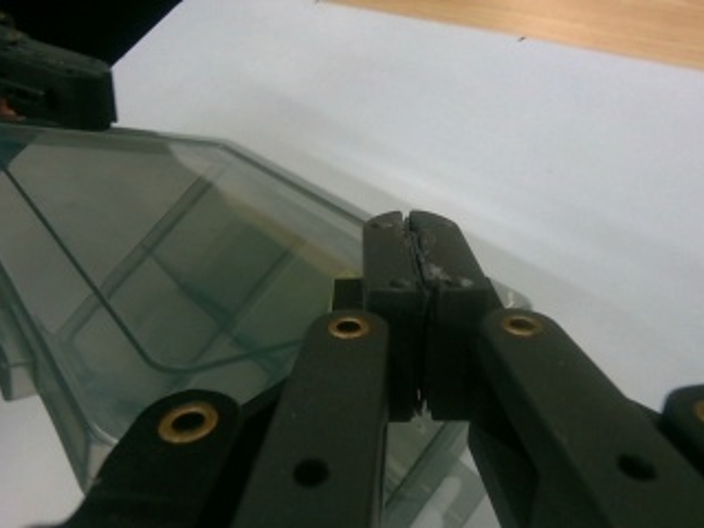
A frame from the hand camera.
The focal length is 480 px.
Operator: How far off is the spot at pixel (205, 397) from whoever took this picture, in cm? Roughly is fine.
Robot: 6
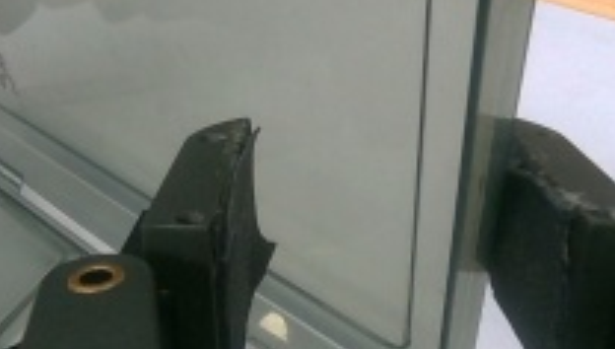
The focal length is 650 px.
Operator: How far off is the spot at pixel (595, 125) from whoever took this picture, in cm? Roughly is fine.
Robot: 20
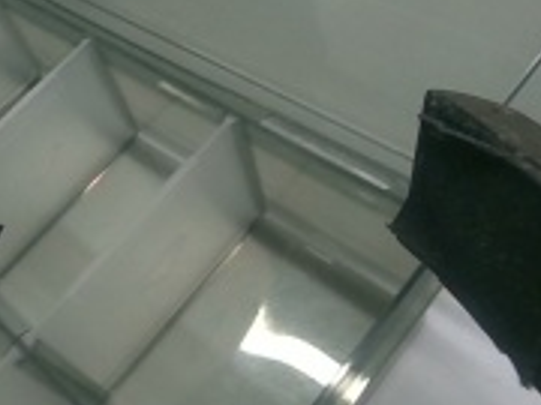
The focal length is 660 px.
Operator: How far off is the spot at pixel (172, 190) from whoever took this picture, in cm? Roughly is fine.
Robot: 14
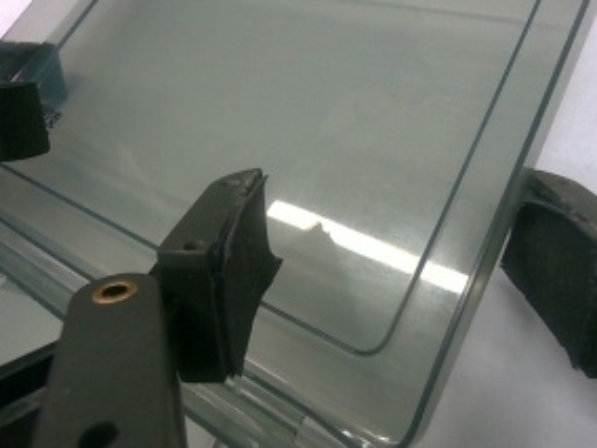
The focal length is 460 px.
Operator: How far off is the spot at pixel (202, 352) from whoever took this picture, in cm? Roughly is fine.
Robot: 8
